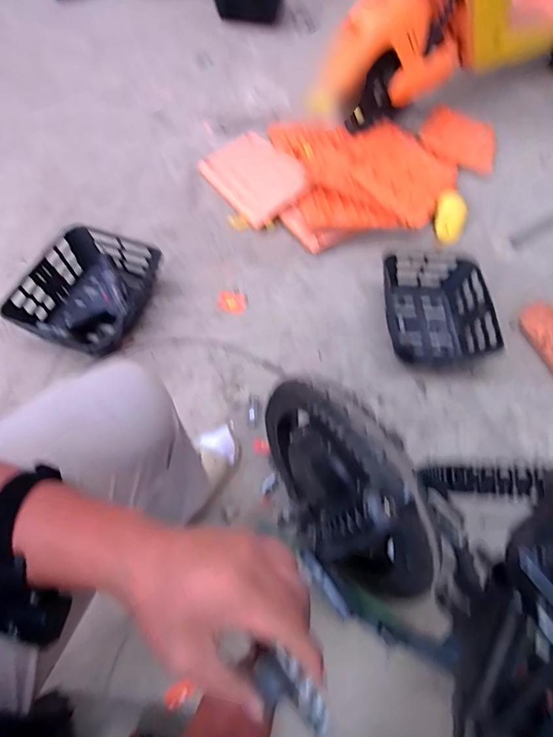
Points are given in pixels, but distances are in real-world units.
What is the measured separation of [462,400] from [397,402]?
6.45 inches

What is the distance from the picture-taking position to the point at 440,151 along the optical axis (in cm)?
139.1

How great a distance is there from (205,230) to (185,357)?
1.274ft

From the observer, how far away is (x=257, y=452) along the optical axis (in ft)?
2.948

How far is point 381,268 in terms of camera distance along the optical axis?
1.126 m

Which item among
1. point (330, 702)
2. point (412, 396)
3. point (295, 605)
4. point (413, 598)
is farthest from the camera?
point (412, 396)

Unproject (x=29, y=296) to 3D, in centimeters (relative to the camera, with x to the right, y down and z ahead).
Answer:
(-55.8, -16.1, 93.3)

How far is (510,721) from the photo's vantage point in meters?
0.475

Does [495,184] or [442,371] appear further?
[495,184]

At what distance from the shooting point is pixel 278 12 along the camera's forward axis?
180.4cm

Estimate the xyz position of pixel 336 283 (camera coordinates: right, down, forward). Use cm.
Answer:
(16.5, -23.3, 112.8)

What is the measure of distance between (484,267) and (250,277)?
27.05 inches

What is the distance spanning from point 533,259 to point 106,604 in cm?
137.4

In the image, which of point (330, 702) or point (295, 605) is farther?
point (330, 702)

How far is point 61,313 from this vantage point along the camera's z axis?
98.6cm

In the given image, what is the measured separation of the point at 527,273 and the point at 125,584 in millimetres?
1305

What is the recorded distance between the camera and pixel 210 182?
125.0 centimetres

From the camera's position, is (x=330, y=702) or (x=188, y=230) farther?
(x=188, y=230)

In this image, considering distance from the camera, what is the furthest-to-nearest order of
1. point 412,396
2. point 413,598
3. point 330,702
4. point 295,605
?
point 412,396, point 330,702, point 413,598, point 295,605

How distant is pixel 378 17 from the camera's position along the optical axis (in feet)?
3.774

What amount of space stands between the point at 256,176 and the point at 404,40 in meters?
0.568

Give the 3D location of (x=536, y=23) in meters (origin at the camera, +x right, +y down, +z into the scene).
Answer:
(0.911, -1.211, 1.449)

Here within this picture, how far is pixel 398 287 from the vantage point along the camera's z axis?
3.722ft
